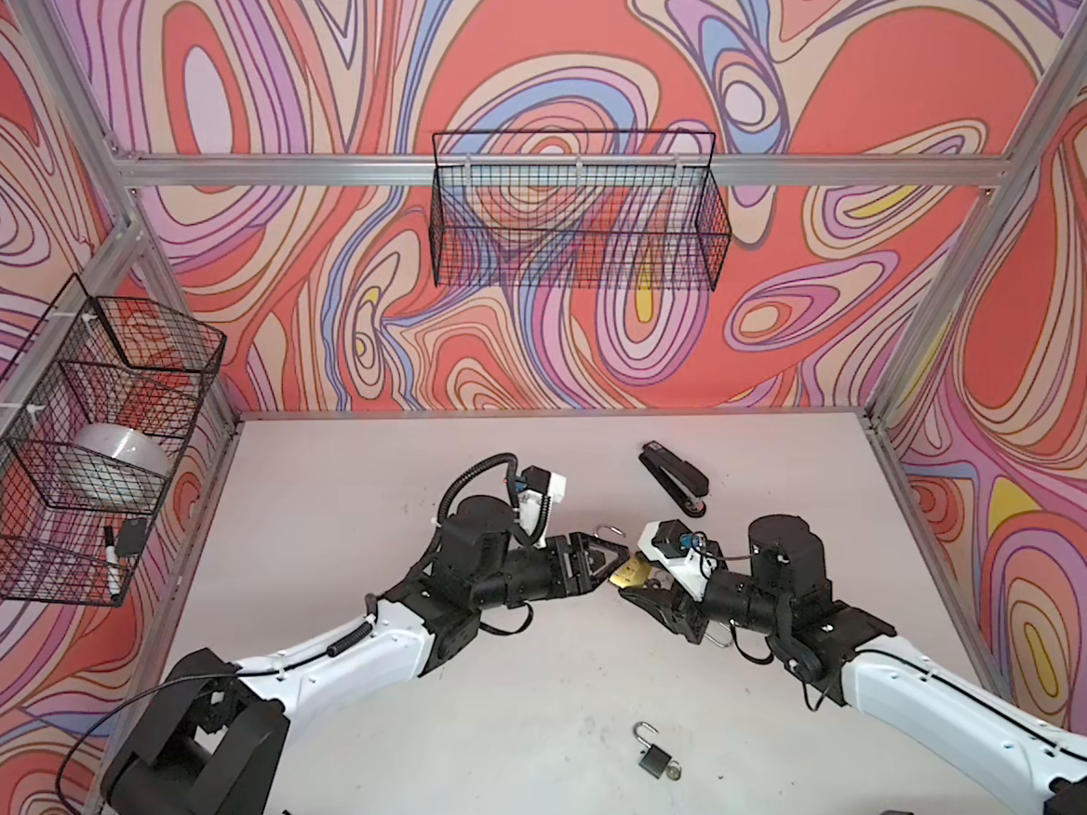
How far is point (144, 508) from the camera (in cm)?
76.6
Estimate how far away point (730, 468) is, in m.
1.15
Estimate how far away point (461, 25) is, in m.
0.83
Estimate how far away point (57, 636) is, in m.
0.82
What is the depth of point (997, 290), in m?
1.01
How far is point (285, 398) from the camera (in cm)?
125.0
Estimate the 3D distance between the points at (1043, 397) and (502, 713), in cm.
81.3
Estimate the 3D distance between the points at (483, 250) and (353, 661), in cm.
71.6
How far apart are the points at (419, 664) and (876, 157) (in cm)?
91.0
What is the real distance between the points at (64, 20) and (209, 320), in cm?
42.1
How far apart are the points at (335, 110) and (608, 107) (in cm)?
35.8
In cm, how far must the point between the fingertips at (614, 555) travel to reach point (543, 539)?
11.0
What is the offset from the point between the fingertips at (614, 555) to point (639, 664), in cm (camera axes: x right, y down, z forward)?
5.3, 16.5, 13.9
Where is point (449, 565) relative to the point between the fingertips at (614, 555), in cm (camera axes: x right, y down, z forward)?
-17.8, -0.6, -13.7
